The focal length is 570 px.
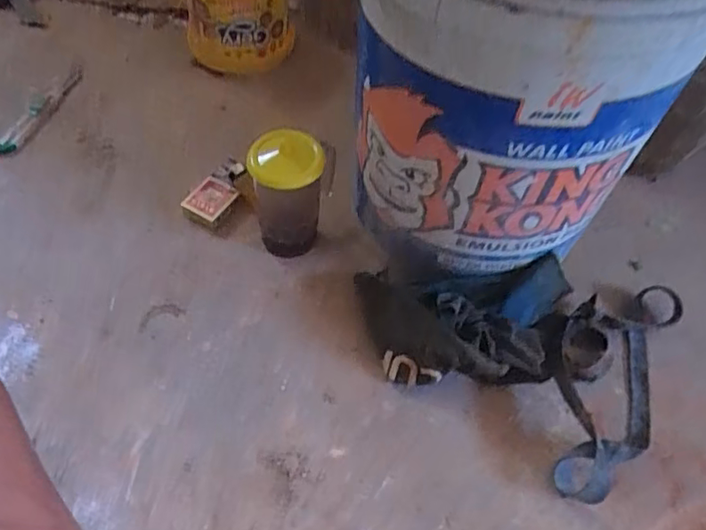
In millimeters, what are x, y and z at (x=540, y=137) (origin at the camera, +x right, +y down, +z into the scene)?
(143, -98, 458)

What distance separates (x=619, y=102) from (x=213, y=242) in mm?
442

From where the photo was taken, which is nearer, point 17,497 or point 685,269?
point 17,497

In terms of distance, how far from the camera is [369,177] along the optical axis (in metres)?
0.616

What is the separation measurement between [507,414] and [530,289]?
0.417 ft

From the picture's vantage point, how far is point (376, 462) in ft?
1.724

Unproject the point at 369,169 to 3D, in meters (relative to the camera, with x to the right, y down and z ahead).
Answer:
(0.016, -0.100, 0.606)

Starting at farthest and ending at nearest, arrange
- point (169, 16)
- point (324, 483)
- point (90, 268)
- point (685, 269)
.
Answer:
point (169, 16) > point (685, 269) > point (90, 268) > point (324, 483)

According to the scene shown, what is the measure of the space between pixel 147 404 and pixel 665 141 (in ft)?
2.099

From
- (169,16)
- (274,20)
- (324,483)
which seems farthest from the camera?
(169,16)

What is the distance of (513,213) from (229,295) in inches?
12.12

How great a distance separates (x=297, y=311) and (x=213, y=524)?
0.231m

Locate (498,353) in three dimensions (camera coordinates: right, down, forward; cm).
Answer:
(13.9, 8.6, 57.0)

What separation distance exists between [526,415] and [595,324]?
0.127 meters

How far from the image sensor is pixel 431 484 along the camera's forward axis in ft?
1.704

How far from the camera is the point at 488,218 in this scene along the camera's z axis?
1.772 feet

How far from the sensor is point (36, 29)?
3.129ft

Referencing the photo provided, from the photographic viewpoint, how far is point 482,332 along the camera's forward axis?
0.571 m

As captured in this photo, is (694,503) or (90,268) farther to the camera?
(90,268)

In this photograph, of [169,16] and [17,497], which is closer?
[17,497]

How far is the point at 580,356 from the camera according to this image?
0.597 m

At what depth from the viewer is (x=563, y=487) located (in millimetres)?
525

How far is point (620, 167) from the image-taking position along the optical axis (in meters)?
0.529
